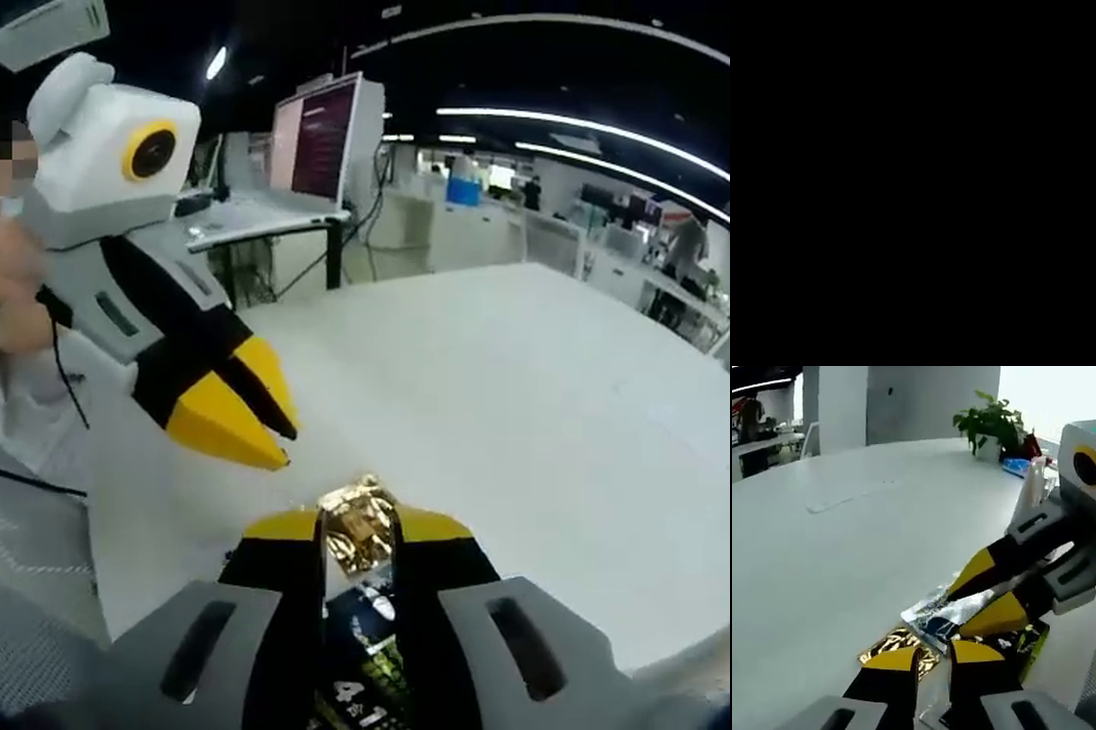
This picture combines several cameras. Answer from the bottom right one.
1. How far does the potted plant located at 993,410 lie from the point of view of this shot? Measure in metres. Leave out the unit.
0.813
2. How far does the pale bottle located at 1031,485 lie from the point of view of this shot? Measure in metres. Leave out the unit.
0.184
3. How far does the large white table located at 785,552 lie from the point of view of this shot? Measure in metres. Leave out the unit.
0.335
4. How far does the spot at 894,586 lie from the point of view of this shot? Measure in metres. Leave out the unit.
0.293
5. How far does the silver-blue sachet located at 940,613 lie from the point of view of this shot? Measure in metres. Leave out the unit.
0.254
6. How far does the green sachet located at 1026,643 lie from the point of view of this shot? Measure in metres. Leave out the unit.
0.216
